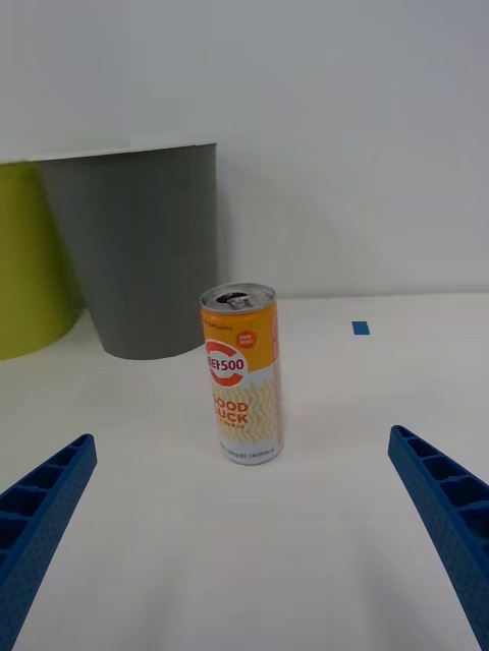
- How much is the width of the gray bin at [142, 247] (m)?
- Something like 0.161 m.
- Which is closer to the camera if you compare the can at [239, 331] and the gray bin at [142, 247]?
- The can sits closer.
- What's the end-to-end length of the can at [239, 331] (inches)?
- I'd say 5.3 in.
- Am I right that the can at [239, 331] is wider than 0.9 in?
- Yes
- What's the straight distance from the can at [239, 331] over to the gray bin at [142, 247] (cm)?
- I'd say 20.2 cm.
